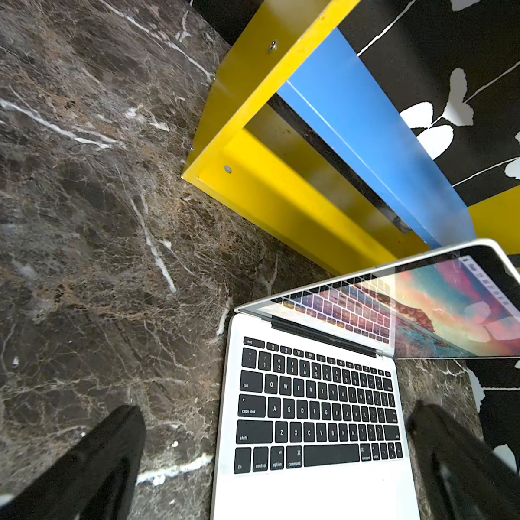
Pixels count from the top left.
How far does the keyboard seen at x=317, y=407 sit to either side of the jaws?
Answer:
right by 4.4 cm
How distant is the laptop lid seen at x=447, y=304 from the gripper fingertips?
Answer:
16.2 cm
How far does the keyboard seen at x=317, y=407 lie from the point of view of this shot?
Answer:
31.3 cm
